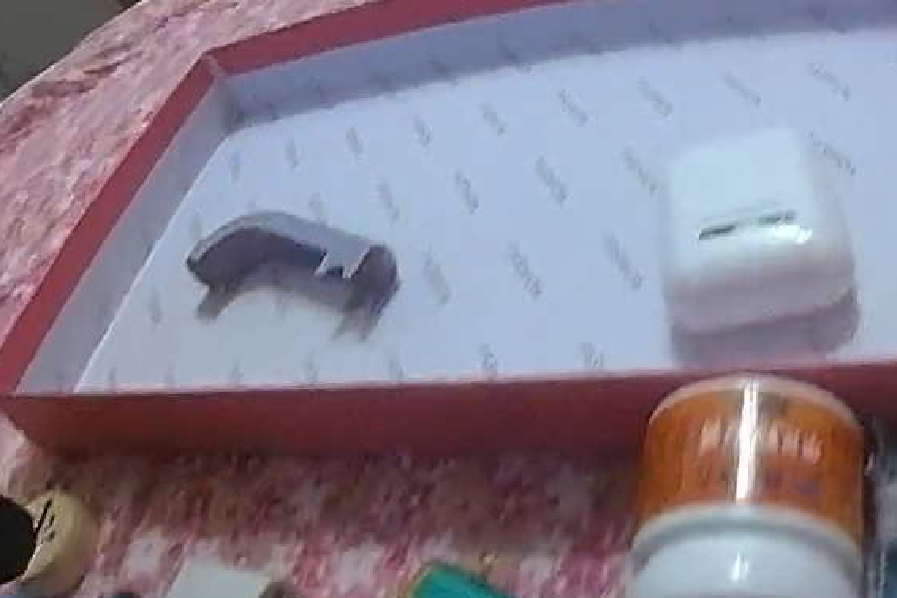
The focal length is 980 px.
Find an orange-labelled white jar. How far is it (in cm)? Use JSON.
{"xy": [744, 586], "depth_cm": 14.6}
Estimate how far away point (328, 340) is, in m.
0.26
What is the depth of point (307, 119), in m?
0.34
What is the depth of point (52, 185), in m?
0.39
